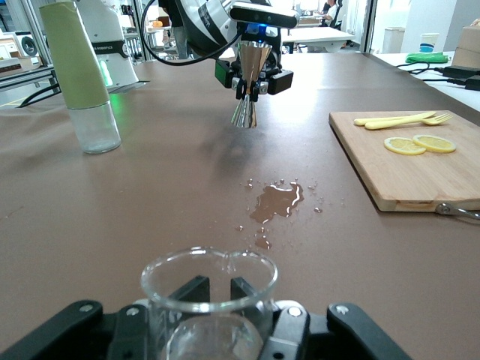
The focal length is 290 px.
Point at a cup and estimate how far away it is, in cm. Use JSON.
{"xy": [211, 295], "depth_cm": 16.4}
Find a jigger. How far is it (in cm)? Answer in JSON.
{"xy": [253, 52], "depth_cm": 39.3}
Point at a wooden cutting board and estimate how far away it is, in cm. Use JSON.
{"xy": [402, 183], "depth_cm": 35.1}
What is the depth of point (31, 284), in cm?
26.7
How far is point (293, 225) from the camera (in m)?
0.322
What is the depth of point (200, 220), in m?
0.339
